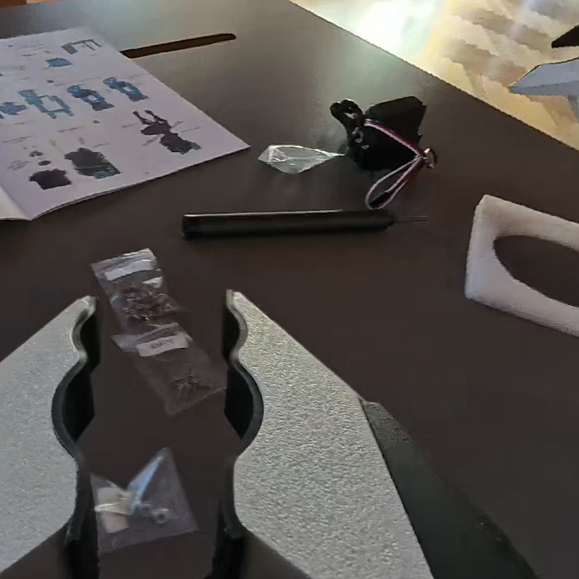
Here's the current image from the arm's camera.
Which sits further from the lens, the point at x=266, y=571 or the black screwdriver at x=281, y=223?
The black screwdriver at x=281, y=223
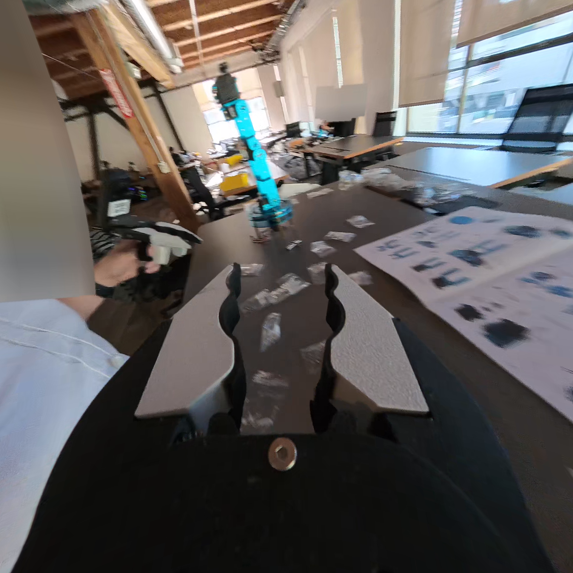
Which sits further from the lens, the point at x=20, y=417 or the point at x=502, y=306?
The point at x=502, y=306
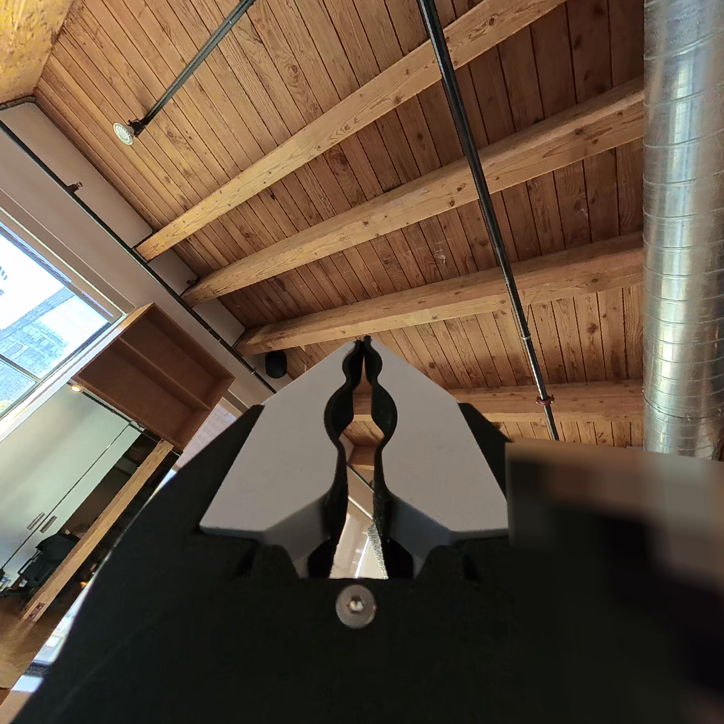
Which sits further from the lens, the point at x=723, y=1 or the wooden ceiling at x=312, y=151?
The wooden ceiling at x=312, y=151
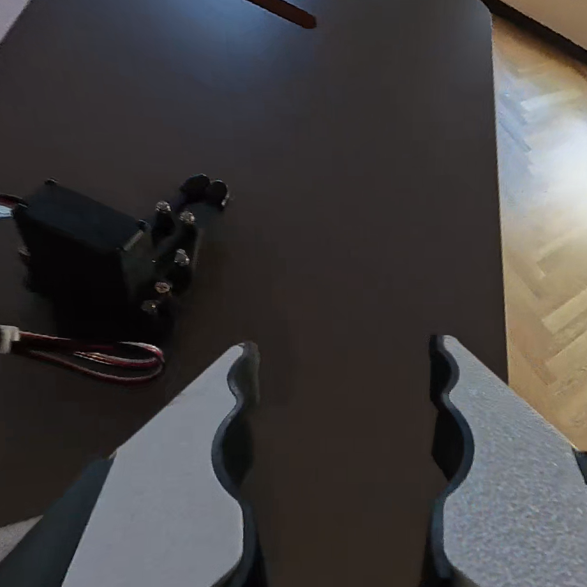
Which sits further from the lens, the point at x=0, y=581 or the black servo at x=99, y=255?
The black servo at x=99, y=255
